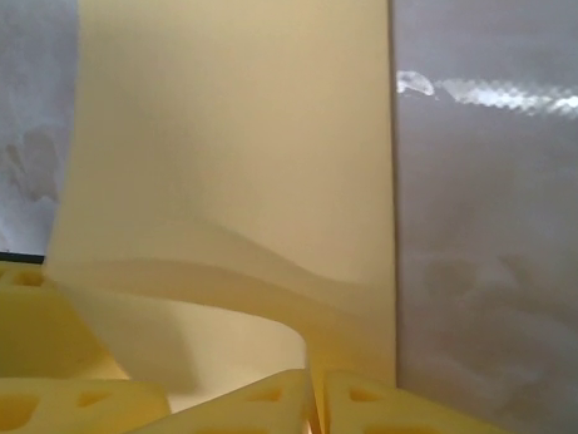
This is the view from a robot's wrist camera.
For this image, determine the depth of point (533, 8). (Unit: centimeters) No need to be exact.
7
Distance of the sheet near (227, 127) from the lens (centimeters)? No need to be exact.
11
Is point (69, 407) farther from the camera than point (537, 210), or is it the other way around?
point (69, 407)
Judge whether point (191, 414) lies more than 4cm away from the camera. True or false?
true
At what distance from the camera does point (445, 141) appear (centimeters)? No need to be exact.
8
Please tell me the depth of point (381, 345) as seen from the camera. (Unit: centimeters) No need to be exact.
10
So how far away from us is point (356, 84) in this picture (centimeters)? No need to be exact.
9
